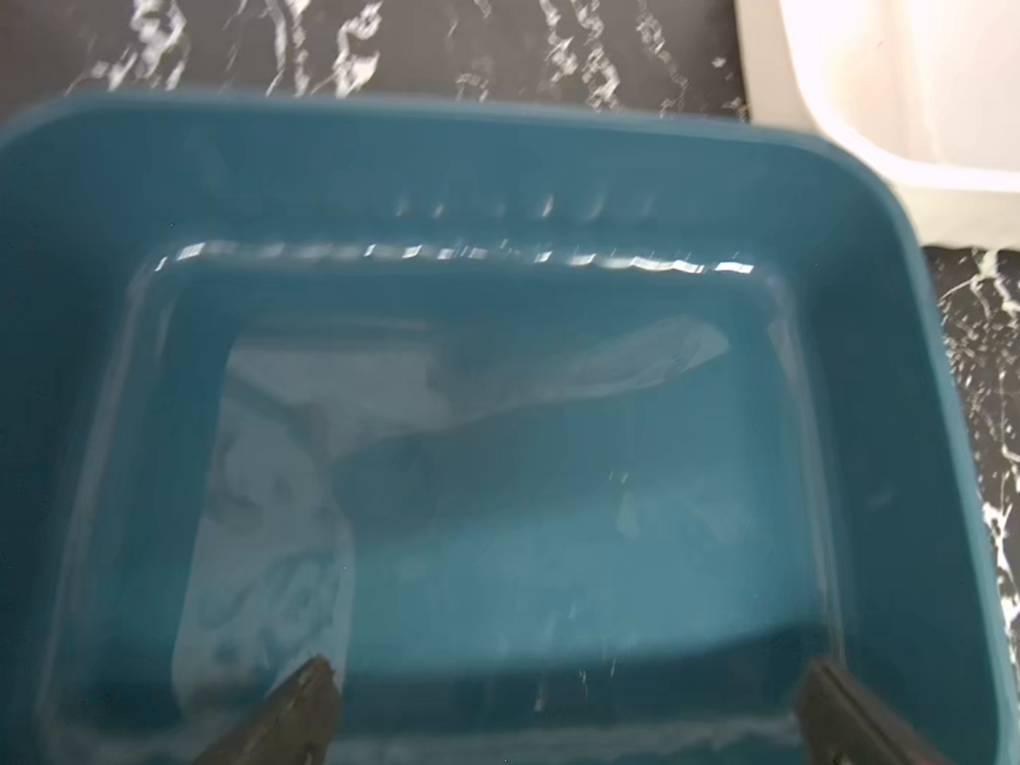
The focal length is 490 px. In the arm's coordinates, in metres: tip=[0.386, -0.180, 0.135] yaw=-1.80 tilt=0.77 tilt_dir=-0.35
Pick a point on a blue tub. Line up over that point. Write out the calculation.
Blue tub: at (483, 403)
Spot straight below the gripper: (542, 619)
Gap right in the picture ≈ -0.027 m
Gap up in the picture ≈ 0.087 m
Picture right, in the arm's axes = (cos(yaw), sin(yaw)) = (cos(-1.80), sin(-1.80)) = (-0.227, -0.974)
Picture up, in the arm's axes = (-sin(yaw), cos(yaw)) = (0.974, -0.227)
Move = gap right × picture right + gap up × picture up = -0.027 × (-0.227, -0.974) + 0.087 × (0.974, -0.227) = (0.091, 0.007) m
Target = tip + move = (0.386, -0.180) + (0.091, 0.007) = (0.477, -0.173) m
Distance to move = √(0.091² + 0.007²) = 0.091 m
Lined up before moving (within 0.02 m)? 0.091 ≥ 0.02, so no
